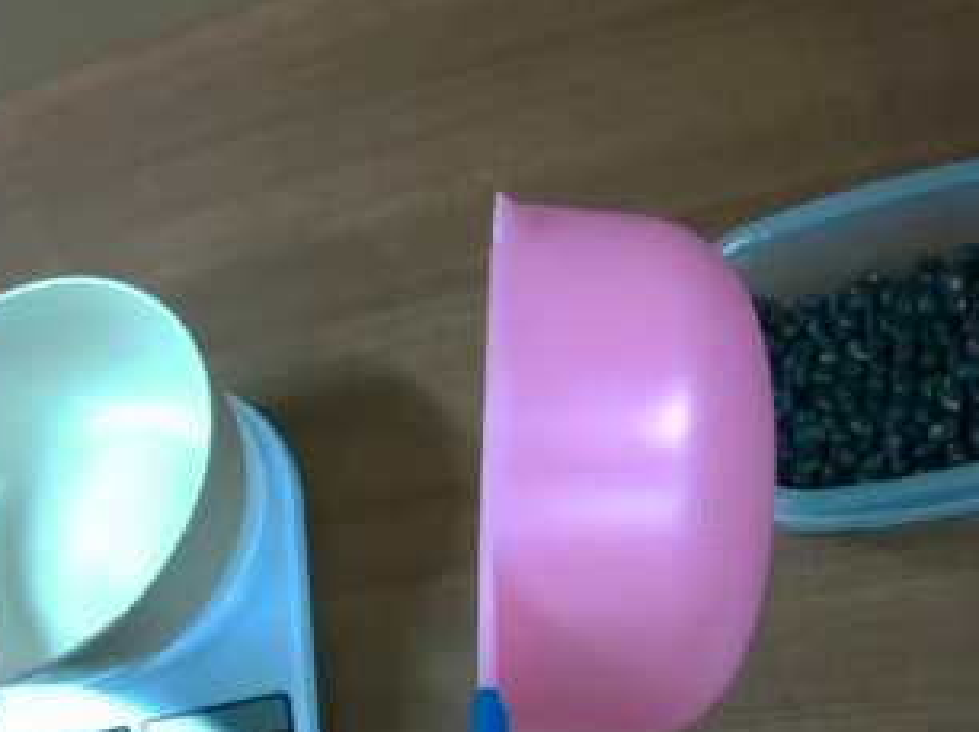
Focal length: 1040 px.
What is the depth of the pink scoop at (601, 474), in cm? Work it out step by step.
Actual size ≈ 3.3 cm
Endpoints: (486, 470), (774, 481)
Size in pixels = sqrt((774 - 486)^2 + (481 - 470)^2) = 288 px
Depth = focal length * actual size / size in pixels = 1040 * 3.3 / 288 = 11.9 cm
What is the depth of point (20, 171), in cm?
60.2
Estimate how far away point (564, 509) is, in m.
0.111
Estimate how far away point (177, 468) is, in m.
0.443
